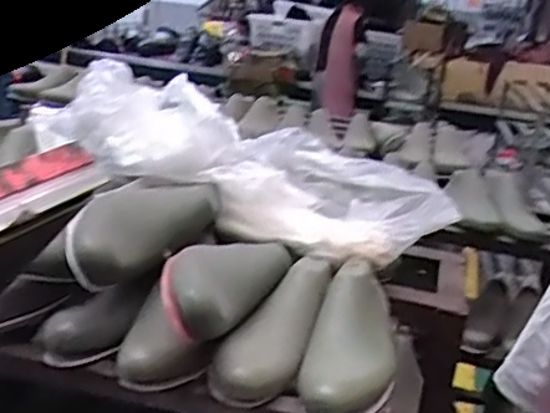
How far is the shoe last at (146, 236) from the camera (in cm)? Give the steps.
Edges: (65, 254), (217, 198)
Actual size: about 17.7 cm
Apparent size = sqrt((217 - 65)^2 + (254 - 198)^2) = 162 px
Focal length: about 690 px
Depth = focal length * actual size / apparent size = 690 * 17.7 / 162 = 75.4 cm
